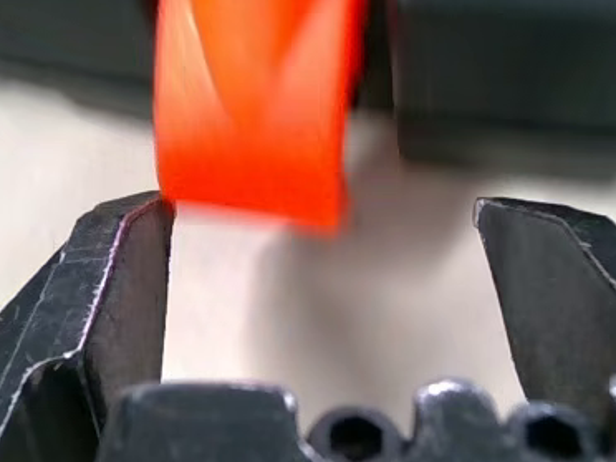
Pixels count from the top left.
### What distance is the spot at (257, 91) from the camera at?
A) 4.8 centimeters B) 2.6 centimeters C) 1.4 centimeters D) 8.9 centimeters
D)

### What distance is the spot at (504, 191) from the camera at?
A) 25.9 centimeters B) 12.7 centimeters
B)

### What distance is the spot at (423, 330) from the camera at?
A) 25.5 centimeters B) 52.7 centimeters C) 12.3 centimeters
C)

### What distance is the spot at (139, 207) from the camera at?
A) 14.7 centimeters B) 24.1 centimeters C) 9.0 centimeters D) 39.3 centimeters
C)

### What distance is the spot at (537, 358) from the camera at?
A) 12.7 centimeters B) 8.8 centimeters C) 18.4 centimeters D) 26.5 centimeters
B)

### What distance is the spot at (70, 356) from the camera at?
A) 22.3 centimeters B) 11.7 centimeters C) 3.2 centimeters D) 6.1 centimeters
D)

